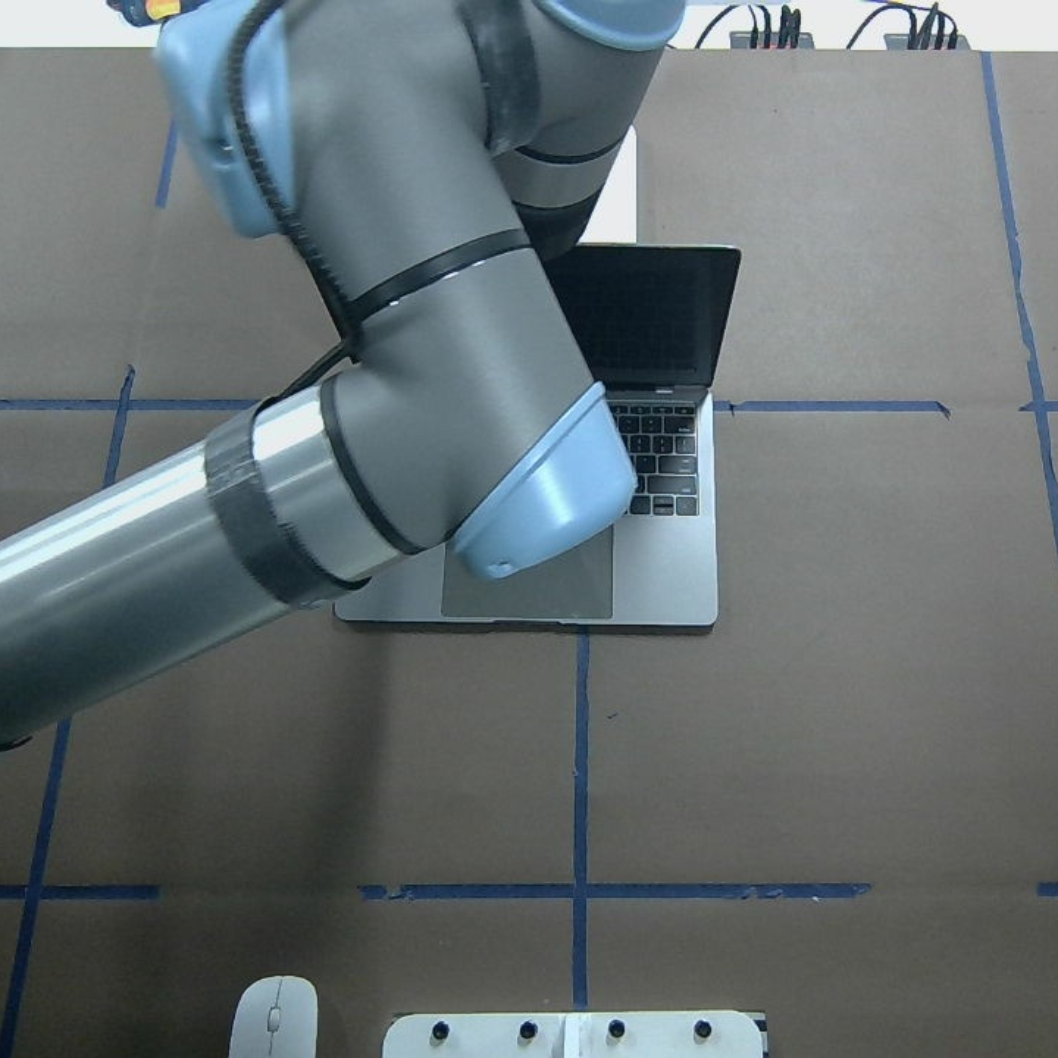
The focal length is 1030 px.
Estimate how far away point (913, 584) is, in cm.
84.5
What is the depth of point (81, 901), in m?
0.753
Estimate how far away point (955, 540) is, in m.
0.858
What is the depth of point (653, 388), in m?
0.889
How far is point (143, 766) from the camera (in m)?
0.788
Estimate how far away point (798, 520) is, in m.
0.861
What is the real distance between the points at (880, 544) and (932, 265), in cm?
28.2
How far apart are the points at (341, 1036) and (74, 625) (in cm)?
46.3
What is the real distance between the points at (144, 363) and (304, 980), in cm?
53.5
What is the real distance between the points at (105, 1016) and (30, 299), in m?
0.613
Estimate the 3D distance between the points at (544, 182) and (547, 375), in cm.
13.9
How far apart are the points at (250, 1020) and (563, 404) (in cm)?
56.1
